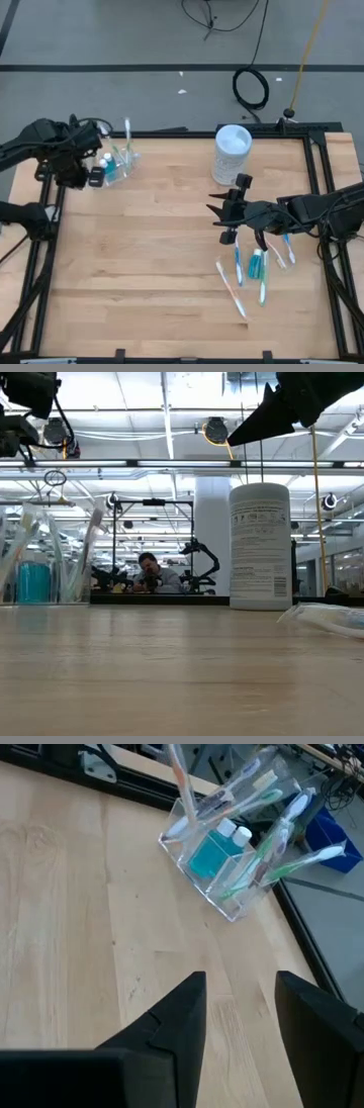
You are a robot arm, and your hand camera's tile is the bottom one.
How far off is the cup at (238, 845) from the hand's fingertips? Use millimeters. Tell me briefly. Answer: The distance from the fingertips to the cup at (238, 845) is 390 millimeters.
